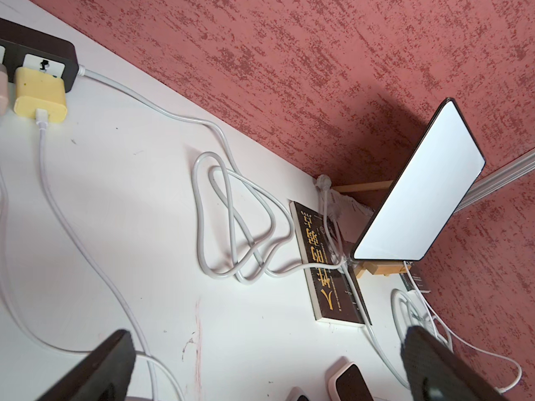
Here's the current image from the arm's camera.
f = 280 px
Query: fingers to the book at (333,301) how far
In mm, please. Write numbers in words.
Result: three hundred ninety-six millimetres
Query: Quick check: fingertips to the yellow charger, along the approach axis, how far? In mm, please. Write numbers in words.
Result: two hundred thirty-four millimetres
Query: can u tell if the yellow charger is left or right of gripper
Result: left
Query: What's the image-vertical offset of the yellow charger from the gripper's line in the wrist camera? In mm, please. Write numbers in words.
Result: forty millimetres up
